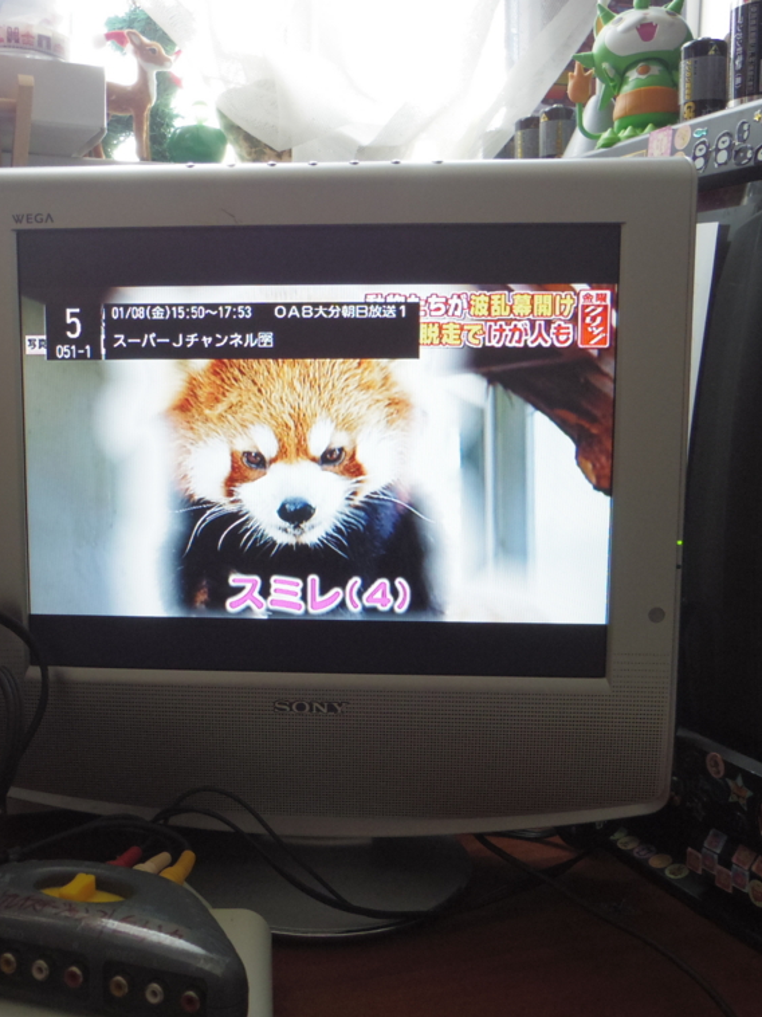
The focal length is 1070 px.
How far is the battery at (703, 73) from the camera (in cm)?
64.0
